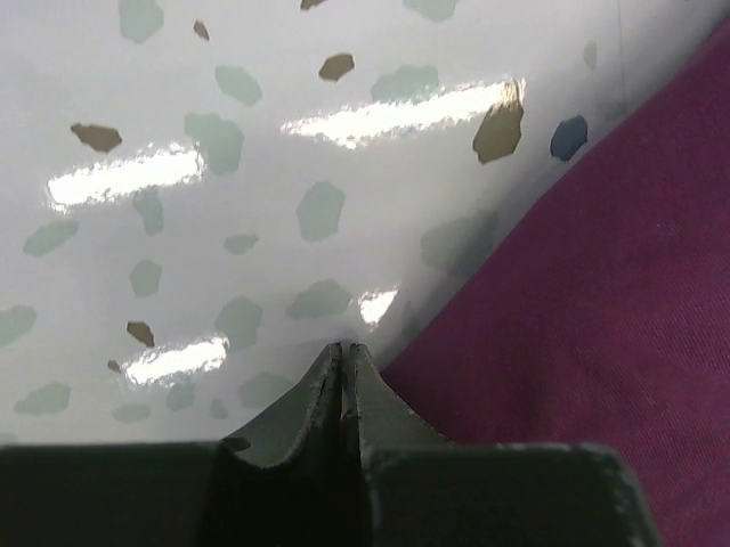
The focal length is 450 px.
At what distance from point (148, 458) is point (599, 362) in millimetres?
107

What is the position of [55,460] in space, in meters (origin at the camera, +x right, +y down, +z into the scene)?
(-0.024, 0.014, 0.033)

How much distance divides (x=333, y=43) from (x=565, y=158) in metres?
0.085

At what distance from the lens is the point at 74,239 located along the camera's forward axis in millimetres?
130

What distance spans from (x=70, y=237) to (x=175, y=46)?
0.063 meters

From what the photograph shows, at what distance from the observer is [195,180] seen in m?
0.133

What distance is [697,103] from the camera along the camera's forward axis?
116 millimetres

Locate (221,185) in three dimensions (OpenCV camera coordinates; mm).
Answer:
(-46, -28, 134)

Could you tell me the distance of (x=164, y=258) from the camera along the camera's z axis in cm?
13.6

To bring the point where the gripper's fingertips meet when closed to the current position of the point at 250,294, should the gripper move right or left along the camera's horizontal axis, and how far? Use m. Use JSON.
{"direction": "left", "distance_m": 0.031}

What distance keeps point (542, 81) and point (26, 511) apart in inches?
6.27

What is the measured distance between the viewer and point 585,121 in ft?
0.487

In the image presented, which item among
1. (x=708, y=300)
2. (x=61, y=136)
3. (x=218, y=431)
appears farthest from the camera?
(x=218, y=431)

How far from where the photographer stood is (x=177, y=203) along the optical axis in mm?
133

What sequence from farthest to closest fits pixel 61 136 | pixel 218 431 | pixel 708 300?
pixel 218 431 → pixel 61 136 → pixel 708 300

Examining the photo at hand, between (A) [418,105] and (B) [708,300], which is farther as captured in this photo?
(A) [418,105]

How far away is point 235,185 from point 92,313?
0.060 meters

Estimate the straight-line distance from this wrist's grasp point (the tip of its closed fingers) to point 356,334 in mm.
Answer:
7

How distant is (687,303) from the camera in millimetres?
103

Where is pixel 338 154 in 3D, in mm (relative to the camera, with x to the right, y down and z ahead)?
(-11, -38, 138)

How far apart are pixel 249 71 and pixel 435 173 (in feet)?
0.210

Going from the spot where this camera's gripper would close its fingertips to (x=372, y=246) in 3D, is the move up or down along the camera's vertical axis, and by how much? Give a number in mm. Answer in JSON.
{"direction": "up", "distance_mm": 34}

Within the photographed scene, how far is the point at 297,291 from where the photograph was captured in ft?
0.477

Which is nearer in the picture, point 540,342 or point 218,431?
point 540,342

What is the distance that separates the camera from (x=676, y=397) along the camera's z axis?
4.13 inches

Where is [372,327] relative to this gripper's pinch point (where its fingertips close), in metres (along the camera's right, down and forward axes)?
(0.008, -0.007, 0.004)

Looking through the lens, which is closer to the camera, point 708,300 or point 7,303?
point 708,300
